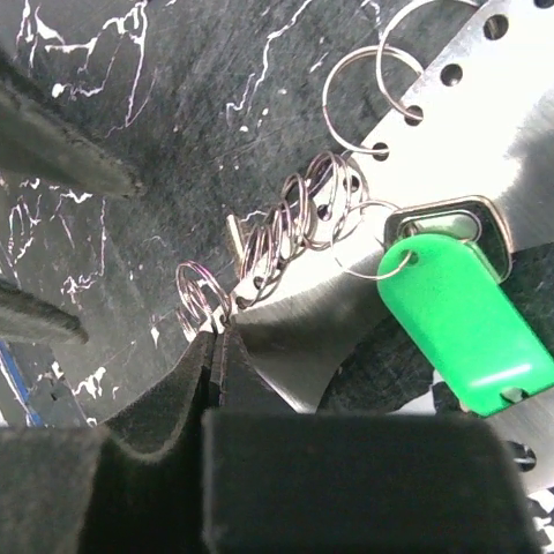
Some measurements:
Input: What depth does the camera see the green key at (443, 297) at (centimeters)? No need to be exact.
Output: 11 centimeters.
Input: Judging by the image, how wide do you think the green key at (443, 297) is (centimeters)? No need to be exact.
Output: 2 centimeters.
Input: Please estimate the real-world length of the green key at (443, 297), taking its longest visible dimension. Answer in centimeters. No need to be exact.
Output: 4 centimeters.
